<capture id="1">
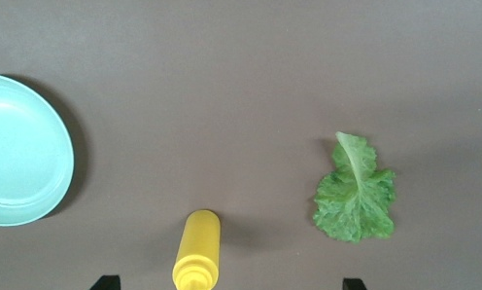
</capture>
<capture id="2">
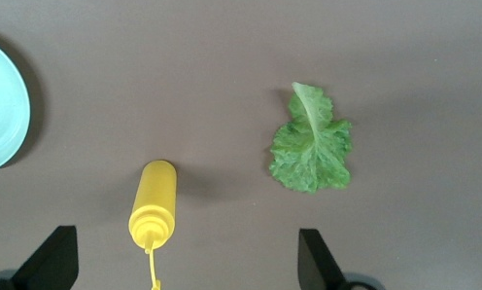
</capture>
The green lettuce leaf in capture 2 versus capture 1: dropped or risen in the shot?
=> risen
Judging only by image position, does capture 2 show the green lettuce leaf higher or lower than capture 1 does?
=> higher
